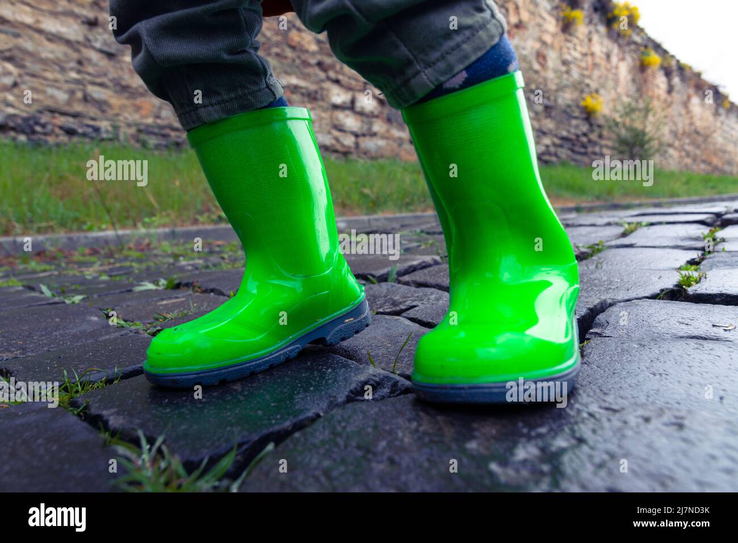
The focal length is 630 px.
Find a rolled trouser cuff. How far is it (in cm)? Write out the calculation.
Location: (447, 64)
Edges: (390, 104), (504, 24)
Size in the image = √((504 - 390)² + (104 - 24)²) = 139 px
Actual size ≈ 8.2 cm
Distance from the camera = focal length × actual size / size in the image = 630 × 8.2 / 139 = 37.2 cm
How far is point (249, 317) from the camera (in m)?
0.461
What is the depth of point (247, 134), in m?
0.459
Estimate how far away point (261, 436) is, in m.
0.353
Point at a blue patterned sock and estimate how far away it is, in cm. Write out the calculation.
Location: (479, 70)
Edges: (417, 103), (514, 51)
Size in the image = √((514 - 417)² + (103 - 51)²) = 110 px
Actual size ≈ 6.7 cm
Distance from the camera = focal length × actual size / size in the image = 630 × 6.7 / 110 = 38.4 cm
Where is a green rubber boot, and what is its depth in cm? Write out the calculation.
Location: (494, 253)
Edges: (476, 85), (511, 400)
Size in the image = √((511 - 476)² + (400 - 85)²) = 317 px
Actual size ≈ 20.2 cm
Distance from the camera = focal length × actual size / size in the image = 630 × 20.2 / 317 = 40.1 cm
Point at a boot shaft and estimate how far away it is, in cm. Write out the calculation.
Location: (272, 188)
Edges: (235, 116), (317, 274)
Size in the image = √((317 - 235)² + (274 - 116)²) = 178 px
Actual size ≈ 13.4 cm
Distance from the camera = focal length × actual size / size in the image = 630 × 13.4 / 178 = 47.4 cm
